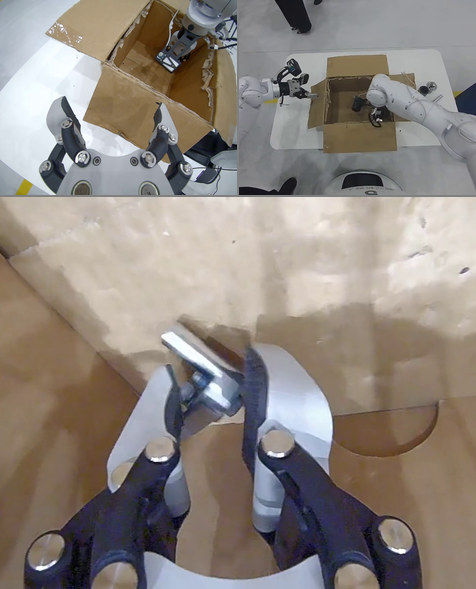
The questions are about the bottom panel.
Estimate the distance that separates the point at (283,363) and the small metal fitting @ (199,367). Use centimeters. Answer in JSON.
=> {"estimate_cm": 3.1}
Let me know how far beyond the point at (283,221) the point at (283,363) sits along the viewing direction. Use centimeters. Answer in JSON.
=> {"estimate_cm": 2.5}
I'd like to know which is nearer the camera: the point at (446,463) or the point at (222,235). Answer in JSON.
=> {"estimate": "point at (222,235)"}
